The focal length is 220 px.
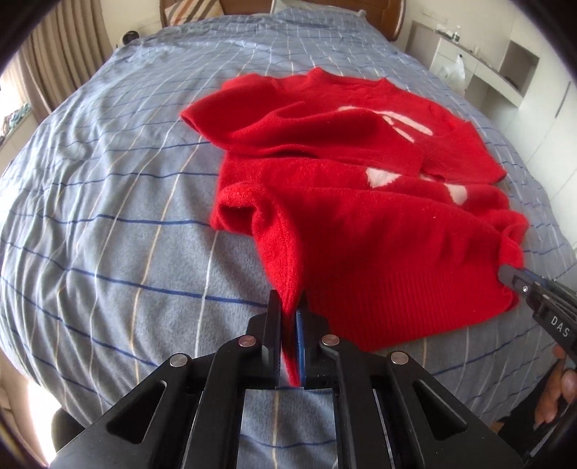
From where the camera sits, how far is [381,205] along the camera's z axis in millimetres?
130

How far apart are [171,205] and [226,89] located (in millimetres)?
141

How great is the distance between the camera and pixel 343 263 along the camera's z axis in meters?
0.130

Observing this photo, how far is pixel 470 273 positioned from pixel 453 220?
4.7 cm

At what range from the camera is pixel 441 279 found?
0.127 m

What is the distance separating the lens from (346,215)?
0.426 feet

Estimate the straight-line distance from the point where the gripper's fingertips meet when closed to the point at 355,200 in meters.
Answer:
0.074

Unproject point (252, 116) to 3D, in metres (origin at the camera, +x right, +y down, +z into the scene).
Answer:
(-0.033, -0.125, 0.200)

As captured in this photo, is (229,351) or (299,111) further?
(299,111)

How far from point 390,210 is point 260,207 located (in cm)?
8.0

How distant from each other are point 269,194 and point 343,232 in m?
0.049

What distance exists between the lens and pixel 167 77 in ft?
1.034

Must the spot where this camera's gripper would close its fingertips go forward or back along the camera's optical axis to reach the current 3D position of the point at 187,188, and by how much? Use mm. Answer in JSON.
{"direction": "forward", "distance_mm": 36}

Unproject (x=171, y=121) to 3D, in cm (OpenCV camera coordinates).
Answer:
(-14.3, -14.9, 22.6)

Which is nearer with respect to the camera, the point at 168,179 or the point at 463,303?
the point at 463,303

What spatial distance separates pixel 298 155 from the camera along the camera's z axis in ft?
0.593

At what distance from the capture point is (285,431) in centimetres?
9.9

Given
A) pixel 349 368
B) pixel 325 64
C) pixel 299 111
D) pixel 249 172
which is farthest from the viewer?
pixel 325 64

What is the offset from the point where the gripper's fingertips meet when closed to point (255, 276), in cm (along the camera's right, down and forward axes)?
(-1.8, -1.2, 0.4)

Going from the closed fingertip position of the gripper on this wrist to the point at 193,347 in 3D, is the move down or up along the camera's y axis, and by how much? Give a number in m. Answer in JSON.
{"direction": "down", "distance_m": 0.029}

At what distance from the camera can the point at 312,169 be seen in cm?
16.3

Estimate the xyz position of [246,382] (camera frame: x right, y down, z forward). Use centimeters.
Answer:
(-1.3, 5.0, 6.5)

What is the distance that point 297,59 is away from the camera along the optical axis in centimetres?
37.1

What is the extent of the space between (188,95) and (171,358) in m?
0.345

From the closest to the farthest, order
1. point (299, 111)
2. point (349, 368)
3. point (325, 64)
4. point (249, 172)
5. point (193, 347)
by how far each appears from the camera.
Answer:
point (349, 368), point (193, 347), point (249, 172), point (299, 111), point (325, 64)

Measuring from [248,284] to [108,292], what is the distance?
4.24 inches

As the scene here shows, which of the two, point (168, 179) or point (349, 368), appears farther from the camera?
point (168, 179)
